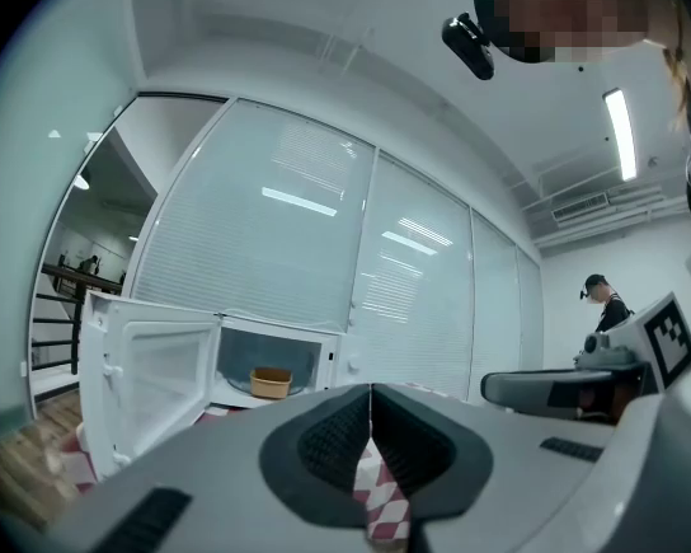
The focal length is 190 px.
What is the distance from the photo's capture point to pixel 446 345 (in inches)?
46.68

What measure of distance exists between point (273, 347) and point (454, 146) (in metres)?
2.63

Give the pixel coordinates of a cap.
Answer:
(597, 280)

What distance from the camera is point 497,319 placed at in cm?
150.1

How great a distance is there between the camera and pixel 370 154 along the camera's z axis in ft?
4.23

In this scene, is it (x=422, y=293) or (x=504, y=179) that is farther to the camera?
(x=504, y=179)

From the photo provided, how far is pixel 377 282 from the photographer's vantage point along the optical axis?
108.2cm

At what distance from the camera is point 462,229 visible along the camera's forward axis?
1.53m

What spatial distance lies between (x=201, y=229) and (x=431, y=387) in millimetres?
1597

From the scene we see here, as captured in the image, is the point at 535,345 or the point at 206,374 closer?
the point at 206,374

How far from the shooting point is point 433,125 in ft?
5.81

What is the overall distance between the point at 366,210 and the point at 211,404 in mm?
1166

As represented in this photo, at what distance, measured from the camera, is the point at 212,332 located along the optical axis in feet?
1.34

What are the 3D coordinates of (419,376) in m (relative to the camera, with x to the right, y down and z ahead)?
(0.463, 0.637, 1.057)

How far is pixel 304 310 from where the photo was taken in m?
0.90

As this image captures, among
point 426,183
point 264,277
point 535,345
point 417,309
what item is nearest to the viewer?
point 264,277

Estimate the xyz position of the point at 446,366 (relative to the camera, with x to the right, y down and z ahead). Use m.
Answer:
(0.708, 0.638, 1.151)

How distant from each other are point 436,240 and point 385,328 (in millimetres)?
800
